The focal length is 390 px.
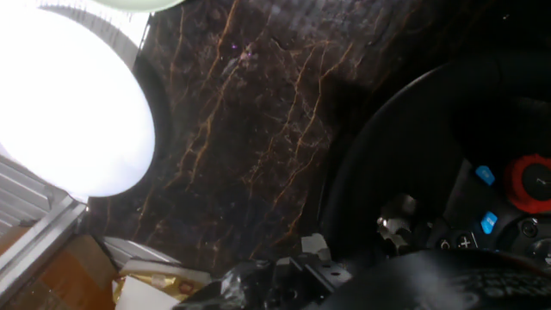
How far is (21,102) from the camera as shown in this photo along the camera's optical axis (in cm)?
42.2

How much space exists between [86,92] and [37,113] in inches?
2.82

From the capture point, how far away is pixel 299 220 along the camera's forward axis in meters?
0.453

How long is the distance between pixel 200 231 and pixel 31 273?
18.5 cm

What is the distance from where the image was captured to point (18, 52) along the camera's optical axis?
1.264 ft

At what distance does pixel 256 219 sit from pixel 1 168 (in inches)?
13.20

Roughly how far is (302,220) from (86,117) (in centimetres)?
26.3

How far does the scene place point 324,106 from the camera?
37.7 centimetres

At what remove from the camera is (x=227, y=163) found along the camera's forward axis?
431 millimetres

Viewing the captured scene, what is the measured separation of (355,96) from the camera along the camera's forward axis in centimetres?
36.6

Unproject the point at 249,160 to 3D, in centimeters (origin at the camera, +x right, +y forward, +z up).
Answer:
(-3.5, 42.4, -0.3)

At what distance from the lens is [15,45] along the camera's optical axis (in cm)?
38.0

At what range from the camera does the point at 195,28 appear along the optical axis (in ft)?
1.187

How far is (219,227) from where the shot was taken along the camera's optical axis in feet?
1.582

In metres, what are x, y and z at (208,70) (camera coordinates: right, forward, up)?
(-0.071, 0.380, 0.085)

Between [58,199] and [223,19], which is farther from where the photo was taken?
[58,199]

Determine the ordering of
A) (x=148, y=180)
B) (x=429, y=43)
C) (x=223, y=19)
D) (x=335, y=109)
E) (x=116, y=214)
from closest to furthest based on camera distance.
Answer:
(x=429, y=43) < (x=223, y=19) < (x=335, y=109) < (x=148, y=180) < (x=116, y=214)

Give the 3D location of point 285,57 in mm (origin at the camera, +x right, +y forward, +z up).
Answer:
(4, 360, 93)

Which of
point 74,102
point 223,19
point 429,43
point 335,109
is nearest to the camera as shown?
point 429,43

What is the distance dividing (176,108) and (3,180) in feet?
0.935

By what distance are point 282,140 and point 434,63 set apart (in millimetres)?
160

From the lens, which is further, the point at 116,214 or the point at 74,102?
the point at 116,214
